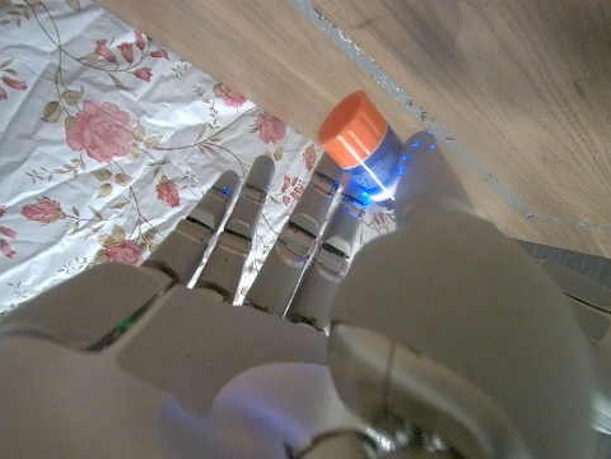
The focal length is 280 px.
**Question:** distance camera point (549, 84)
a: 0.111 m b: 0.241 m c: 0.523 m
**Answer:** b

**Question:** Tell me the distance between the camera and point (256, 61).
a: 0.356 m b: 0.172 m c: 0.083 m
**Answer:** a

**Question:** Report the depth value at point (572, 143).
a: 0.302 m b: 0.161 m
**Answer:** a

**Question:** Measure point (382, 221) to point (256, 61), straight line.
a: 0.456 m b: 0.875 m
**Answer:** a

**Question:** How far off is point (512, 86) from whoever took this picture?
a: 0.256 m b: 1.111 m c: 0.681 m d: 0.417 m
**Answer:** a

**Question:** How far away does point (382, 221) sit from the point where this was shot?
a: 0.320 m b: 0.701 m c: 0.066 m d: 0.146 m
**Answer:** b

**Question:** How much further from the camera does point (603, 233) appear to be than point (168, 70)?
a: 0.180 m b: 0.017 m c: 0.083 m d: 0.038 m
**Answer:** c

